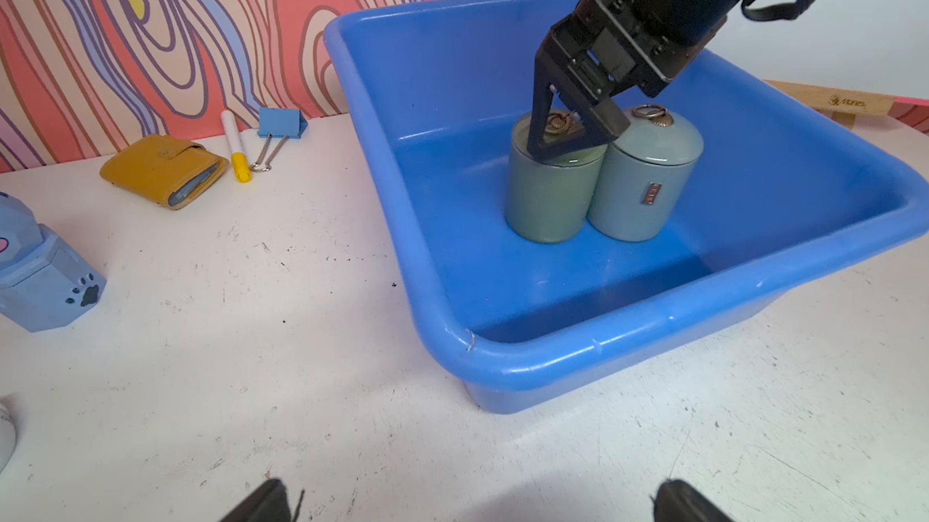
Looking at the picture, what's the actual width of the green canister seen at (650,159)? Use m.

0.071 meters.

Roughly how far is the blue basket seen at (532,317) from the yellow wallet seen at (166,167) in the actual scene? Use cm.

40.0 centimeters.

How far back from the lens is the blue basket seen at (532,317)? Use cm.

31.6 centimeters.

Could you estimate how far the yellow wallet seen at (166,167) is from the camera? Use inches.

15.6 inches.

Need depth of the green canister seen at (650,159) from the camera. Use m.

0.302 meters.

